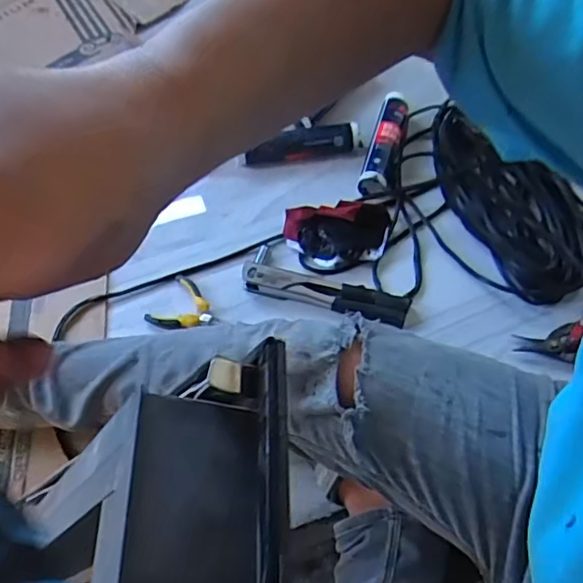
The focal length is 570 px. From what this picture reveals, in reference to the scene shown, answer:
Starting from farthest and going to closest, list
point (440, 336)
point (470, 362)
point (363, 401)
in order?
point (440, 336) > point (470, 362) > point (363, 401)

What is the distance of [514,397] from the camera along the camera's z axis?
53.1 cm

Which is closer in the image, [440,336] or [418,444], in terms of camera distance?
[418,444]

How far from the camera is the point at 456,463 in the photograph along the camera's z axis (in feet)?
1.688

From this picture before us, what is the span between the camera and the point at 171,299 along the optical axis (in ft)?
2.695

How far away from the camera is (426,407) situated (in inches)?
20.39

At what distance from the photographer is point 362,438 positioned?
0.520m

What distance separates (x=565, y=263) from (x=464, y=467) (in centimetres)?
42.0

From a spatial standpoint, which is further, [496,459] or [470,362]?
[470,362]

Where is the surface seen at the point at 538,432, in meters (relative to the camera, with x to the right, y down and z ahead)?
(0.226, 0.129, 0.520)

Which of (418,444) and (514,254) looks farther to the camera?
(514,254)

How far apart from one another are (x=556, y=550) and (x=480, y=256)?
1.639ft

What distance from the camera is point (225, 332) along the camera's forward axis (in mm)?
597

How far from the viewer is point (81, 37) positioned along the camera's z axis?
121.0cm

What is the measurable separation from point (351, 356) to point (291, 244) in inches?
14.87

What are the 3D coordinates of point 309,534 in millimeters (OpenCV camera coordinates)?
(20, 278, 648)

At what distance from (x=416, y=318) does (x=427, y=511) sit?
0.320m

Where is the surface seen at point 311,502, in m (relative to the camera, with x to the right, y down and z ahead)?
(0.024, 0.252, 0.679)

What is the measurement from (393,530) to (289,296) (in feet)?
1.155

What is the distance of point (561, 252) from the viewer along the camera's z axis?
805 millimetres

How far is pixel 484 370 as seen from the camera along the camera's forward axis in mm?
559

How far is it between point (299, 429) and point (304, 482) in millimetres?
176

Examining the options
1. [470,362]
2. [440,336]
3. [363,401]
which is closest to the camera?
[363,401]
